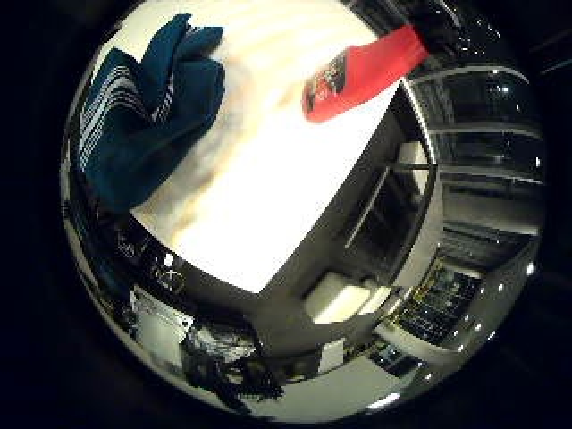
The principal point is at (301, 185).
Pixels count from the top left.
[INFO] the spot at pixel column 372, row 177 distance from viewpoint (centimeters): 132.1
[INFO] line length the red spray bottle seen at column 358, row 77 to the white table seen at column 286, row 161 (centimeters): 16.8
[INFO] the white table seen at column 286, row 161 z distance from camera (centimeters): 23.6
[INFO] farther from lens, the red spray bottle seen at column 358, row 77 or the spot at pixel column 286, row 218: spot at pixel column 286, row 218
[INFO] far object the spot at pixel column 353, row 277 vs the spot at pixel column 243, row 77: spot at pixel column 353, row 277
